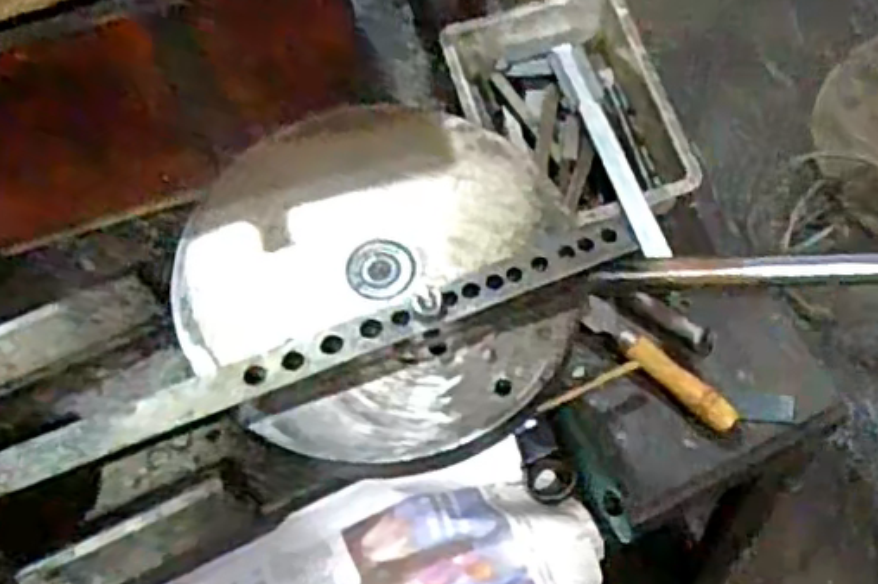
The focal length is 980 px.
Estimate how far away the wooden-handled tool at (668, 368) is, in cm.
58.6
